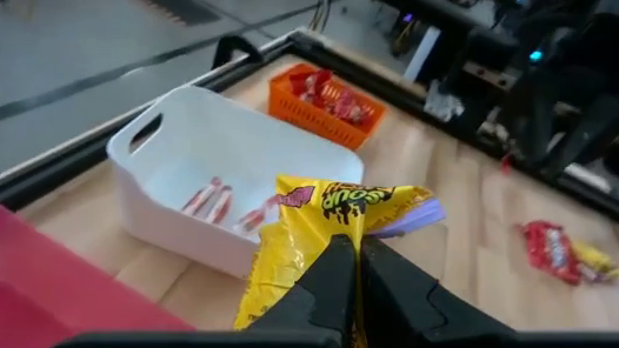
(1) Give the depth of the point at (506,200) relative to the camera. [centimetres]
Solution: Somewhere near 59.9 cm.
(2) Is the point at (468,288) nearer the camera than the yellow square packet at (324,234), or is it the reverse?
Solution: the yellow square packet at (324,234)
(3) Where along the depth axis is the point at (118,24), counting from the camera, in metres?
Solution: The camera is 2.478 m from the point at (118,24).
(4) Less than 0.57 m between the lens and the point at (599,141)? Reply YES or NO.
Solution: YES.
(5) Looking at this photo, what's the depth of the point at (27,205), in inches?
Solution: About 12.3 in from the camera.
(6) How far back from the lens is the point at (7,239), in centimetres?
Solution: Looks like 24.0 cm.
